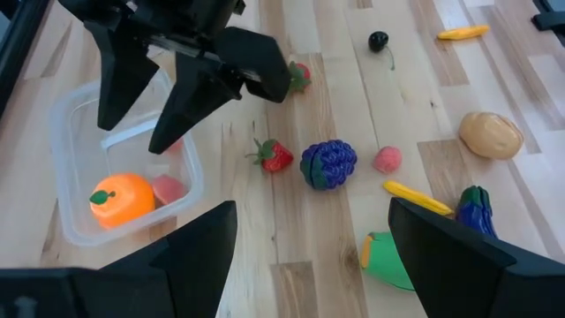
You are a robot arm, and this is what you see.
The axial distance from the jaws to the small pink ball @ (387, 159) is 179mm.
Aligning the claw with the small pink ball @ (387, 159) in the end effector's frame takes 94mm to the right and 42mm down.
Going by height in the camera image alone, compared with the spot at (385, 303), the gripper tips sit higher.
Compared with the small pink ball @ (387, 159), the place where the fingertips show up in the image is lower.
